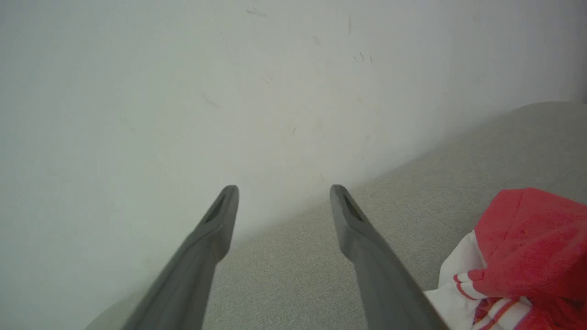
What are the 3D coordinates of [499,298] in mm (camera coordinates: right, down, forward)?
(166, 111, 167)

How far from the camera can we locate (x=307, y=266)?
0.302 metres

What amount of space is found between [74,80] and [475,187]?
603 mm

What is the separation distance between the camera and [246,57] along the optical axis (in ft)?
1.154

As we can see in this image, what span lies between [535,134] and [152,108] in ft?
2.264

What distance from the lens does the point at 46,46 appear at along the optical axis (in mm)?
274

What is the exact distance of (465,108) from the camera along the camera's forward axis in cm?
53.9

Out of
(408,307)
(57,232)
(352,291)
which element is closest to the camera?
(408,307)

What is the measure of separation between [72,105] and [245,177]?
0.939 feet

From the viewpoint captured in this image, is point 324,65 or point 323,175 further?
point 323,175

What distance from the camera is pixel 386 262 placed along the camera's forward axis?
2.46 inches

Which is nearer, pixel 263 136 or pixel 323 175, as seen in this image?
pixel 263 136

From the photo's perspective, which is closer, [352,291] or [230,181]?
[352,291]

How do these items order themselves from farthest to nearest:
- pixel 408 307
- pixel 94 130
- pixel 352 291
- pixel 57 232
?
pixel 57 232 > pixel 94 130 > pixel 352 291 > pixel 408 307

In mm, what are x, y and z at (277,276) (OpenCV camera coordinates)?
(-18, 159, 305)

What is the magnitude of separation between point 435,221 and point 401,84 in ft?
0.934

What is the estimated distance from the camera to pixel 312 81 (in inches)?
15.74

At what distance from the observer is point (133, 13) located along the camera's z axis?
288 millimetres

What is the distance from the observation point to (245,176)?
1.470ft

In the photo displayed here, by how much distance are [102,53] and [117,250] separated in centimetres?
36.8

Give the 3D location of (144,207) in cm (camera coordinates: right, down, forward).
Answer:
(-27.2, 9.1, 41.6)

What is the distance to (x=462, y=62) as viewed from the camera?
0.476m

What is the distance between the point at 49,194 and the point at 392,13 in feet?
2.165
